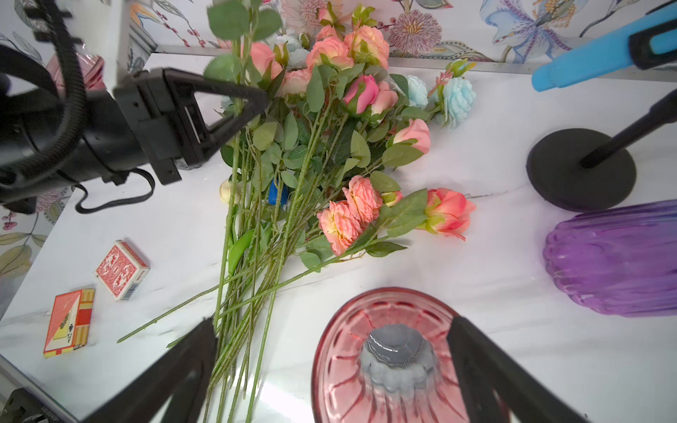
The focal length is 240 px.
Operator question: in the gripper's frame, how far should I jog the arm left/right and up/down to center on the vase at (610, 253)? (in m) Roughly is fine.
right by 0.27 metres, then down by 0.05 metres

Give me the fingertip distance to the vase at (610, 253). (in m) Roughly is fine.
0.30 metres

